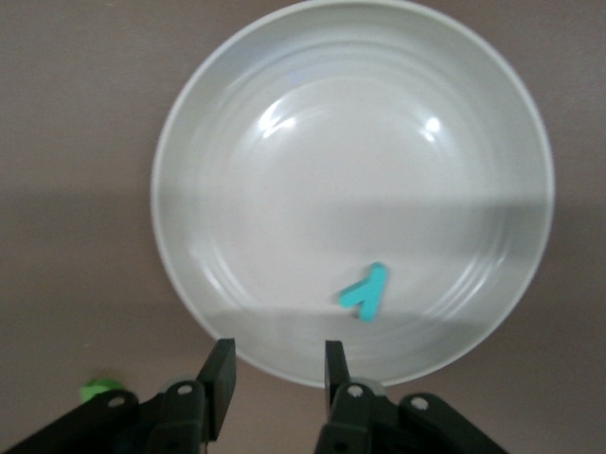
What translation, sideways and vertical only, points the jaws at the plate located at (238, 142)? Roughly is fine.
Left by 2 cm, then up by 10 cm.
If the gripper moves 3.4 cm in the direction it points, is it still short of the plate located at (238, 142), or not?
Yes.
